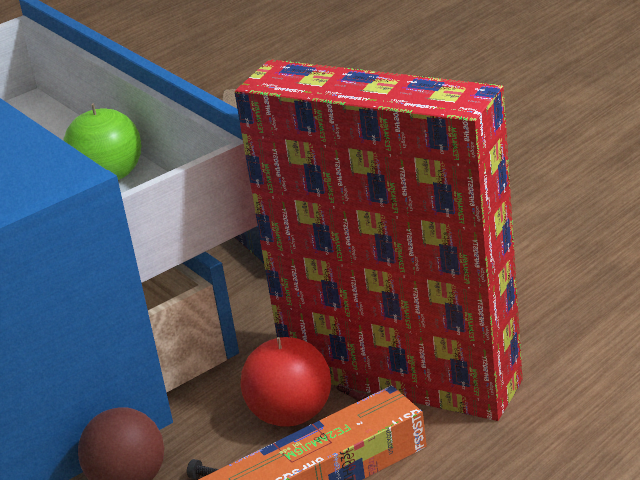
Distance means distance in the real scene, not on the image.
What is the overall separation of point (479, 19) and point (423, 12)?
0.078 m

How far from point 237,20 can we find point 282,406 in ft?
2.800

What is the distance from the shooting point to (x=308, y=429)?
1.147 m

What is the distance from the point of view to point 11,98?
1.500 metres

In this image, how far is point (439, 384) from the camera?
1.191 m

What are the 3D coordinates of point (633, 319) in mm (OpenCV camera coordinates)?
(269, 68, 1274)

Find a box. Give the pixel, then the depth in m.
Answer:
[388, 228], 1.128 m

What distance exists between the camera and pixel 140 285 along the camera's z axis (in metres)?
1.159

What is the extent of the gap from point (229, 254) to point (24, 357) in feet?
1.178

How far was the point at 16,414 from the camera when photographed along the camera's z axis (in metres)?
1.133

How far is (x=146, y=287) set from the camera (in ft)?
4.389

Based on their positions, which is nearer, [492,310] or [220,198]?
[492,310]

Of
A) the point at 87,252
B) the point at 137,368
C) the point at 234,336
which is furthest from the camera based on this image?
the point at 234,336

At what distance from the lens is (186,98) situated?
125.5cm

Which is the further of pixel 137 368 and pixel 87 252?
pixel 137 368

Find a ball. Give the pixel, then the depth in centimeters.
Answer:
(121, 446), 112.7 centimeters

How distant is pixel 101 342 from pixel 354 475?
0.727 ft

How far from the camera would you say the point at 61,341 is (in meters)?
1.133

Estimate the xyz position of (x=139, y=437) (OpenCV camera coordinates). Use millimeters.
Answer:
(-138, 151, 1134)
